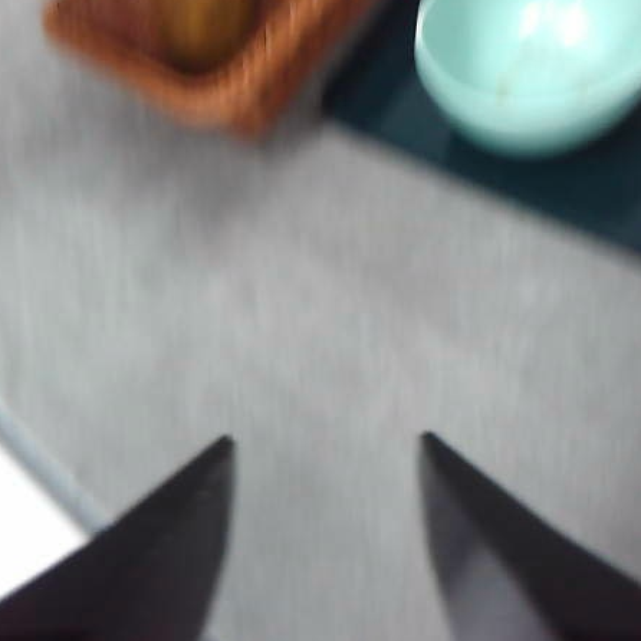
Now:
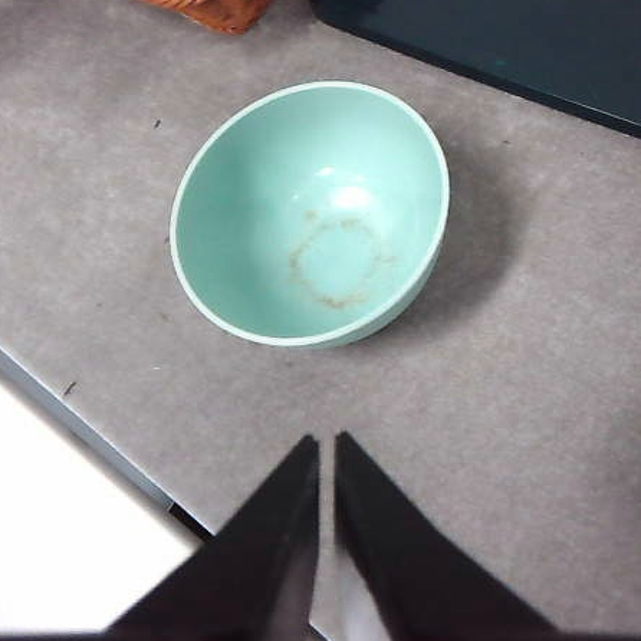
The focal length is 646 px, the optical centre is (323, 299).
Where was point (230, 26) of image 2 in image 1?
[249, 133]
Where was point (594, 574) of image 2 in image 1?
out of view
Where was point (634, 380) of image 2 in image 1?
[622, 500]
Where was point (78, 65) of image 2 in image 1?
[108, 161]
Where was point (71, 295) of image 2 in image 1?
[88, 382]
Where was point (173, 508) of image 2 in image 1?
hidden
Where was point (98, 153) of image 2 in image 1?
[122, 245]
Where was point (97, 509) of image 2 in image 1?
hidden
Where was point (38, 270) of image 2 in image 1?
[59, 357]
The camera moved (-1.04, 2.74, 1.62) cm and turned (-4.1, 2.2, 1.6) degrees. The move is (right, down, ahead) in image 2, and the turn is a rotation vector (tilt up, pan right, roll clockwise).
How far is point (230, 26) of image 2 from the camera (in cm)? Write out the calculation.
In image 1: (249, 133)
Lens distortion: small
Without the rotation = (249, 133) rotated by (4.1, -2.2, -1.6) degrees = (216, 84)
Parallax in y = 84 − 26 = 58 px
Pixels from centre = 84 − 299 = -215 px
Depth = (focal length × move down − pixels from centre × move ahead) / parallax = (646 × 2.74 − (-215) × 1.62) / 58 = (1770.04 − (-348.3)) / 58 = 2118.34 / 58 = 36.5 cm
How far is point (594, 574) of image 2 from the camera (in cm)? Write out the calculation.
In image 1: out of view, so can't triangulate
Depth ≈ 24.1 cm
